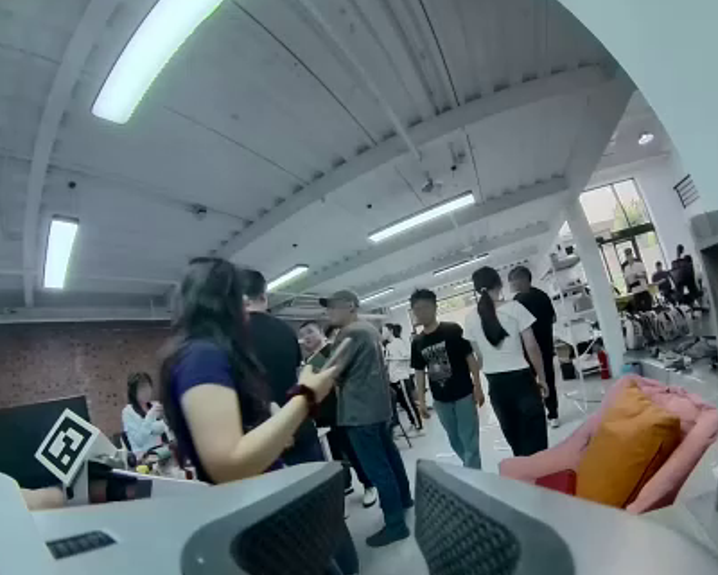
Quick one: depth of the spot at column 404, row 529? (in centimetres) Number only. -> 131
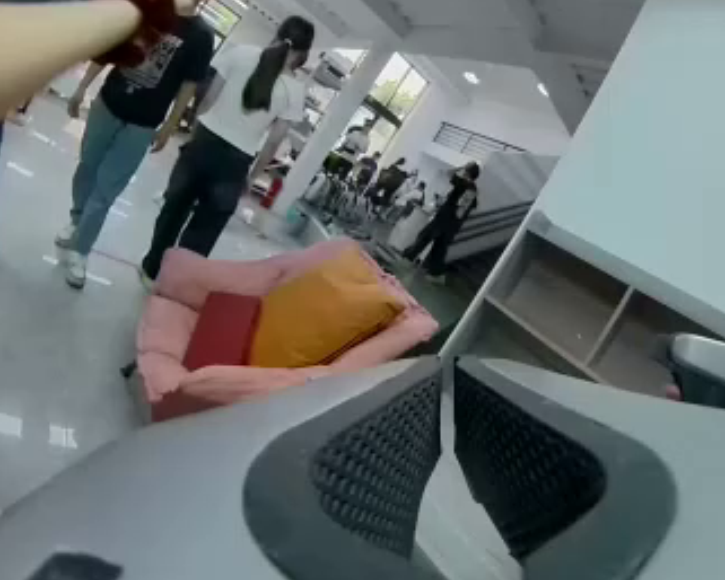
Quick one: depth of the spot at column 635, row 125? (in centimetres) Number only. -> 70
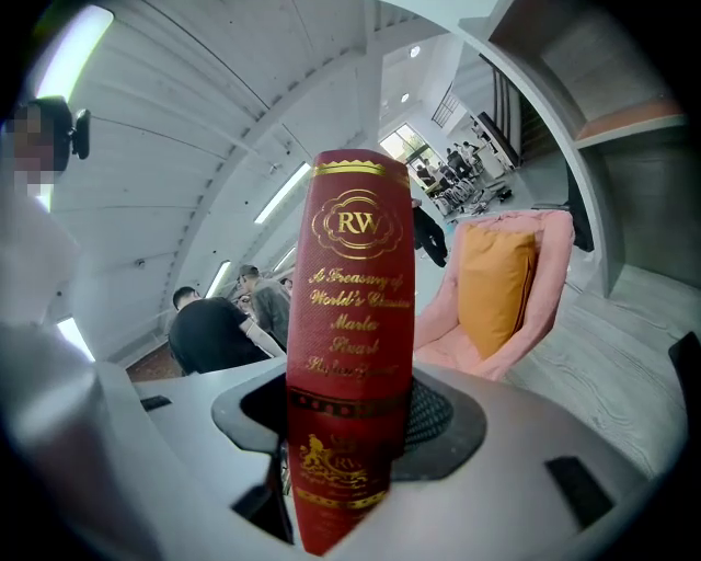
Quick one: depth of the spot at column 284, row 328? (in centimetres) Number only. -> 127
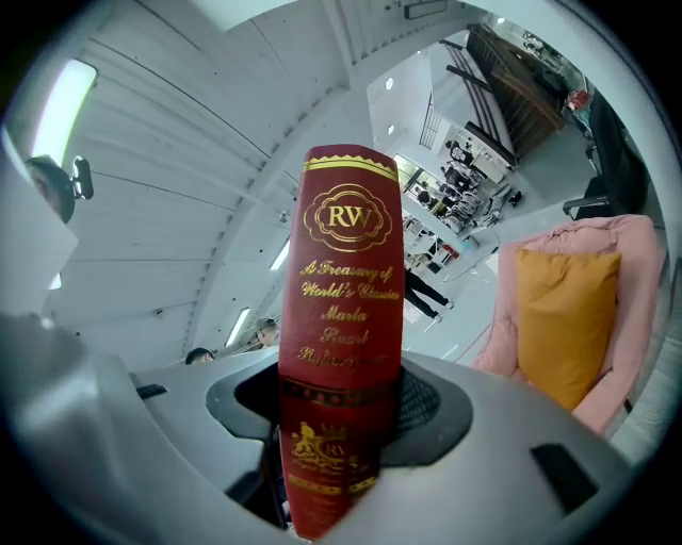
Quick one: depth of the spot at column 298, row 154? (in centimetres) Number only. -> 179
